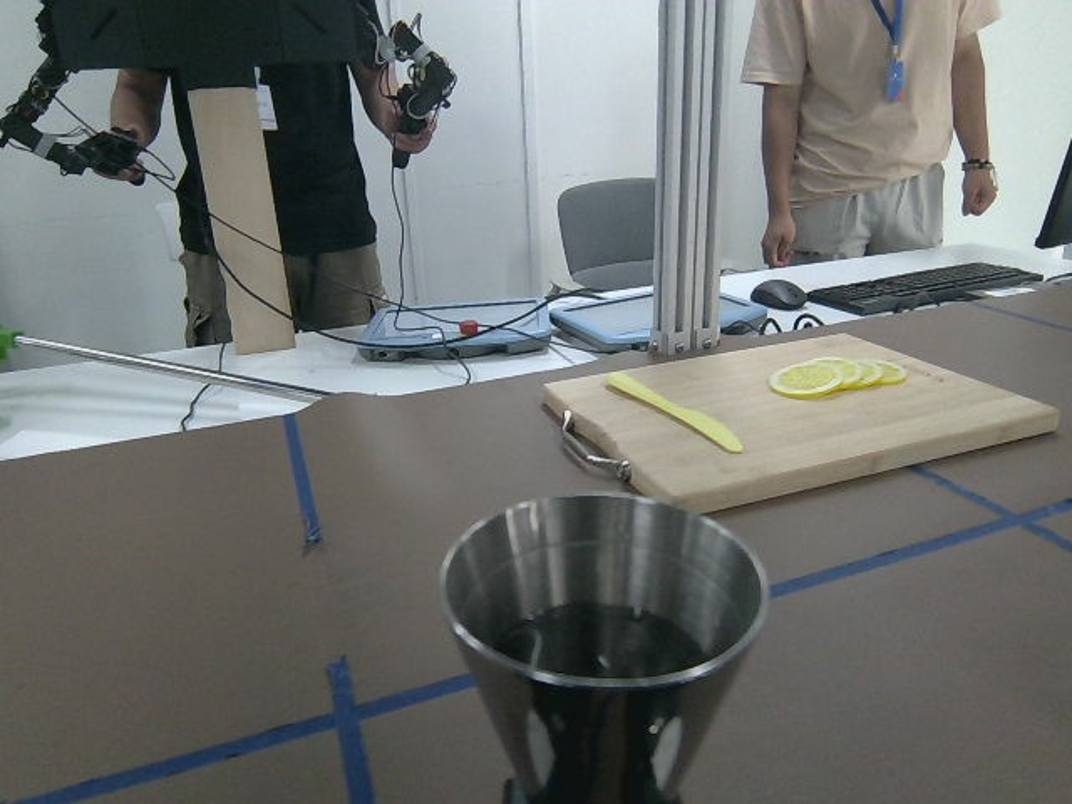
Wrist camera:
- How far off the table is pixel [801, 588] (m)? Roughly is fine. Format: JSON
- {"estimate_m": 0.00}
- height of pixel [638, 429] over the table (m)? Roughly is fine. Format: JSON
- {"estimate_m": 0.02}
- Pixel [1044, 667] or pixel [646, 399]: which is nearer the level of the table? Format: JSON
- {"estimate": "pixel [1044, 667]"}
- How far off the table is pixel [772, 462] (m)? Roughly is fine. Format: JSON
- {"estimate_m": 0.02}
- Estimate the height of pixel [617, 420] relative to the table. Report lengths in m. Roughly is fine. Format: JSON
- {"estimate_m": 0.02}
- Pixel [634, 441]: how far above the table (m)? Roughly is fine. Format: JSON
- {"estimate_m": 0.02}
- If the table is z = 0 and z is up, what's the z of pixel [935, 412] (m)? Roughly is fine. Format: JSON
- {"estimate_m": 0.02}
